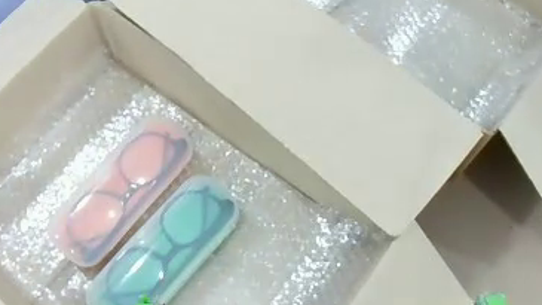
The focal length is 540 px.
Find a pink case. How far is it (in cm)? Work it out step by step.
Pixel: (122, 191)
Edges: (68, 259), (174, 134)
Span in pixels = √((174 - 68)² + (259 - 134)²) = 164 px
Physical span ≈ 16.2 cm
Depth = focal length · physical span / span in pixels = 540 · 16.2 / 164 = 53.3 cm
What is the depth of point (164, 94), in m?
0.55
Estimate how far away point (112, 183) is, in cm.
51.0
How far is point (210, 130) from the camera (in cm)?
54.0
